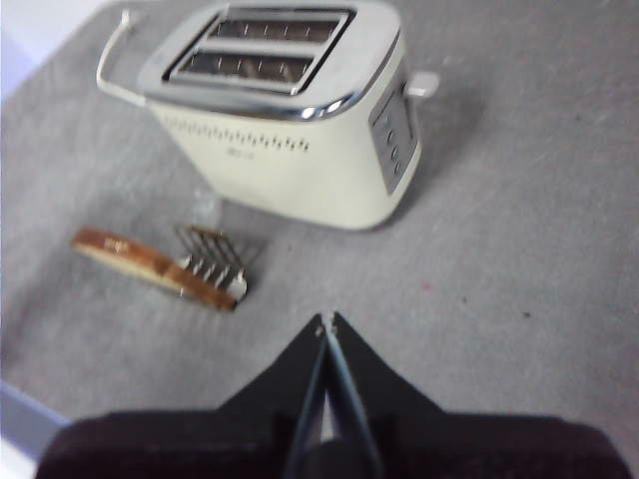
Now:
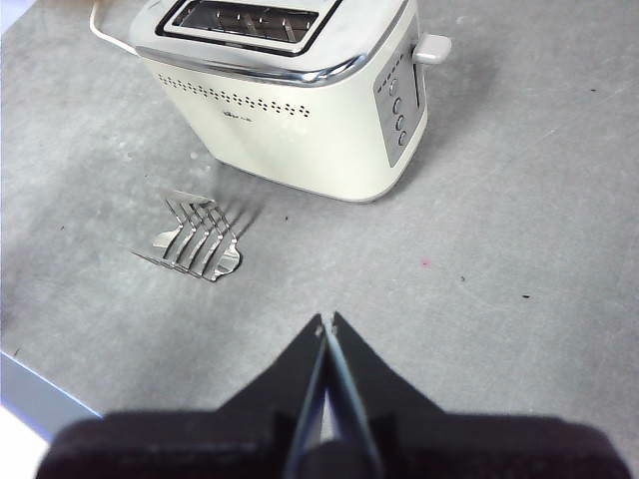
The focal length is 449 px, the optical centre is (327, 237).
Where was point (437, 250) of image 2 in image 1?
[438, 274]
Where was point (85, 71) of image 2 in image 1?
[93, 119]
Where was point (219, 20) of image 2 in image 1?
[220, 67]
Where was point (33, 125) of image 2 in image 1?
[42, 170]
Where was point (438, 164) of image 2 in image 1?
[434, 192]
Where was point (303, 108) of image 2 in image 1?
[302, 143]
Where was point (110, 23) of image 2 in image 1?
[116, 74]
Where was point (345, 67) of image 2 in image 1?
[340, 103]
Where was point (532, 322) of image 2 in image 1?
[534, 340]
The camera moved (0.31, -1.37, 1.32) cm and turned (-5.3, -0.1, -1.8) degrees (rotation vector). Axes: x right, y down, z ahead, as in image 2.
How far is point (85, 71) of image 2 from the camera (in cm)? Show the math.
In image 1: (93, 119)
Lens distortion: small
Without the rotation = (93, 119) rotated by (5.3, 0.1, 1.8) degrees = (92, 66)
Parallax in x = 92 - 85 = 7 px, too small to triangulate
Depth by eye ~ 73.7 cm
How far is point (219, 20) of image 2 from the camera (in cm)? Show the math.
In image 1: (220, 67)
Lens distortion: small
Without the rotation = (220, 67) rotated by (5.3, 0.1, 1.8) degrees = (223, 14)
Parallax in y = 14 - 20 = -6 px, too small to triangulate
Depth by eye ~ 39.9 cm
